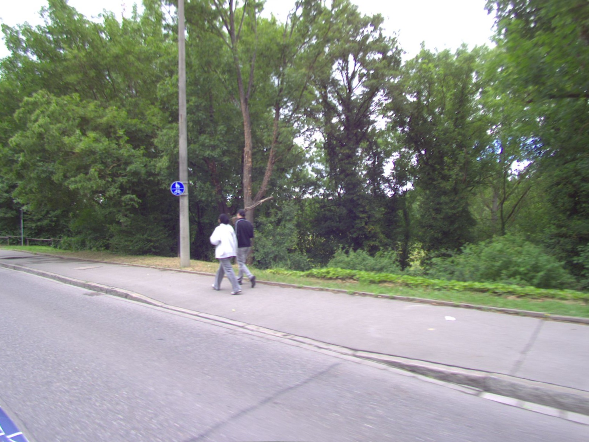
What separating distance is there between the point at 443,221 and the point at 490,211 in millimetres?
18921

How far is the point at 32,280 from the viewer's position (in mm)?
11626

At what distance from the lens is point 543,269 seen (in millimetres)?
9320

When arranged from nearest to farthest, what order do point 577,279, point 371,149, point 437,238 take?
1. point 577,279
2. point 437,238
3. point 371,149

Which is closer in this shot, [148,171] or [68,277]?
[68,277]

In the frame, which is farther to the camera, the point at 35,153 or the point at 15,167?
the point at 15,167

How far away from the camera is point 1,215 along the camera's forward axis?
94.2 feet

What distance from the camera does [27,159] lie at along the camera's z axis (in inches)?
525

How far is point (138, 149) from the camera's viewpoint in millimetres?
16338

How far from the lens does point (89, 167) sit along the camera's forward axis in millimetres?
13940

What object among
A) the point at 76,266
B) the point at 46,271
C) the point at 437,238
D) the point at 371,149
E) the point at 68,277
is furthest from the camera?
the point at 371,149

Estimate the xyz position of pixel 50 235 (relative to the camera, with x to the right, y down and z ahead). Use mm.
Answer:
(-21045, 1259, 30696)

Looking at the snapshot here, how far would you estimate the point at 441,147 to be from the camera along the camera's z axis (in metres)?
22.7

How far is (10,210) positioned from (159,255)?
24.8m

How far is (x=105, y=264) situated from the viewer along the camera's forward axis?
14509 mm

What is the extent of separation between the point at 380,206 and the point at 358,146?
3902mm

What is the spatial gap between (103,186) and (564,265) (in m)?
14.9

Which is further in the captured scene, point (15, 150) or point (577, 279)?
point (15, 150)

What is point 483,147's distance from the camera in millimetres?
23229

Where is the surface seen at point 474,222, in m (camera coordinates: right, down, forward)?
(10.73, 0.07, 22.55)

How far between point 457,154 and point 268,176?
1212 centimetres

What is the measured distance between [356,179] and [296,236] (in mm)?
8570

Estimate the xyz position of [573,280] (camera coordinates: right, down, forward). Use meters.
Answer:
(6.81, 1.42, 9.35)
